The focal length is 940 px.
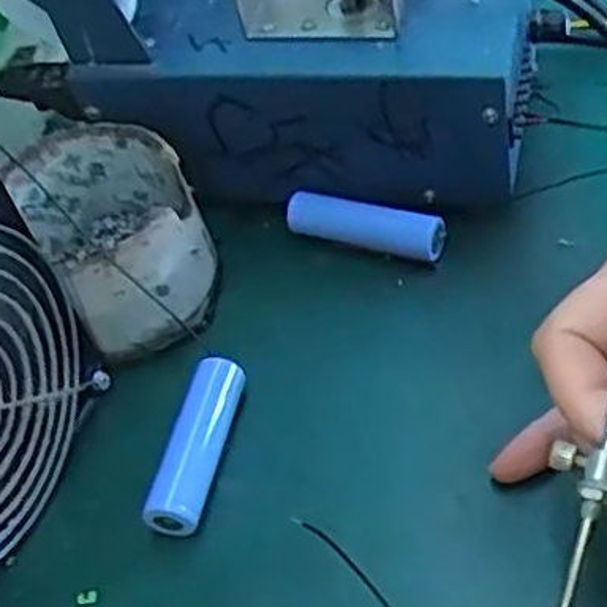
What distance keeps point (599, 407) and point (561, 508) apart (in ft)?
0.234

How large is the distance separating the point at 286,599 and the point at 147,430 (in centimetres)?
9.2

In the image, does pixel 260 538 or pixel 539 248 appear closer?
pixel 260 538

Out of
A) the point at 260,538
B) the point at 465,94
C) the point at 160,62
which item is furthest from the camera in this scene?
the point at 160,62

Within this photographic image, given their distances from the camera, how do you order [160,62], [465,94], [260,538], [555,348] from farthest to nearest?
[160,62], [465,94], [260,538], [555,348]

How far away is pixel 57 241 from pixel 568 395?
25.3 centimetres

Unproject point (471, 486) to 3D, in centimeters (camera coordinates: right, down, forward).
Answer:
(5.8, 6.3, 31.4)

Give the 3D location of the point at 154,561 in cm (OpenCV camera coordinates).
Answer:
(-5.0, 8.7, 31.9)

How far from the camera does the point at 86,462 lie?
0.355 metres

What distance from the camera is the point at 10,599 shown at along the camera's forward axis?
1.051 ft

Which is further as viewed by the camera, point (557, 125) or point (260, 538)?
point (557, 125)

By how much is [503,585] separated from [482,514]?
2.6 cm

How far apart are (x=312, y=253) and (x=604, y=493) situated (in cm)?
20.8

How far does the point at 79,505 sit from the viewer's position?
1.119 ft

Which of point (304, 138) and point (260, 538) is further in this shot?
point (304, 138)

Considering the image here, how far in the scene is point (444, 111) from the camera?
36.4cm

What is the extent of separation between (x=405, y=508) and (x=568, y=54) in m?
0.243

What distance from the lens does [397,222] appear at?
38.8cm

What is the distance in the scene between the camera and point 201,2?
41.9cm

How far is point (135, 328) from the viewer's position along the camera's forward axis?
0.369m

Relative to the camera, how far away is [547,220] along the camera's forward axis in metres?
0.382

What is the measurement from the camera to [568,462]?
9.11 inches

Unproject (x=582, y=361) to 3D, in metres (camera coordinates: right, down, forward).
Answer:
(0.076, 0.015, 0.247)
